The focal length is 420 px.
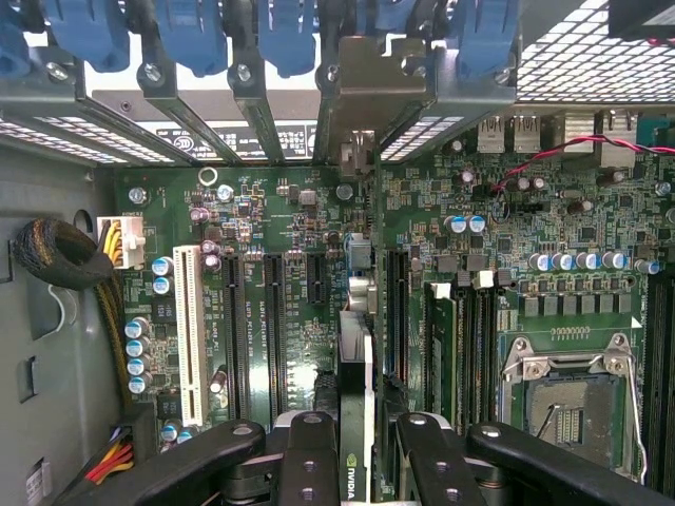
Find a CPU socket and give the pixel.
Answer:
(564,401)

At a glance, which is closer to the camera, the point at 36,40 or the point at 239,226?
the point at 36,40

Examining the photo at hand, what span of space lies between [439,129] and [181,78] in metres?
0.07

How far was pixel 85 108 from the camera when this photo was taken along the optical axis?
0.10 meters

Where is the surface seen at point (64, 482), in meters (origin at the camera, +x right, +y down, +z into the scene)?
(-0.108, 0.089, 0.163)

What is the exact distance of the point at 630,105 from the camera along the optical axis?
0.18 metres

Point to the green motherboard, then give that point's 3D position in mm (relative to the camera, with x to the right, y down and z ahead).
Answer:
(275, 211), at (-30, -23, 205)

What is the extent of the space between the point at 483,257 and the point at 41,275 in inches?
7.49

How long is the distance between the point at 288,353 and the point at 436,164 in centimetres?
12.1

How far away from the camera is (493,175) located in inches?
8.19

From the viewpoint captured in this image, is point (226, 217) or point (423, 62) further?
point (226, 217)

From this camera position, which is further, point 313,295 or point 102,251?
point 313,295

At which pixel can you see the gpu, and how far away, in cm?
[355, 364], 12.4 cm

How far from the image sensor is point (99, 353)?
0.19 metres

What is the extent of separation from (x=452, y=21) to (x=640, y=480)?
26.4 cm

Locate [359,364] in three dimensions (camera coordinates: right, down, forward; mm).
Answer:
(7, 32, 124)

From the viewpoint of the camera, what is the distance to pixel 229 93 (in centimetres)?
10.0

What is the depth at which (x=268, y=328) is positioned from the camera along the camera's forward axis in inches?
8.23

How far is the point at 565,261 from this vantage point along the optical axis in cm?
21.5

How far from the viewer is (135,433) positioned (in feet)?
0.61
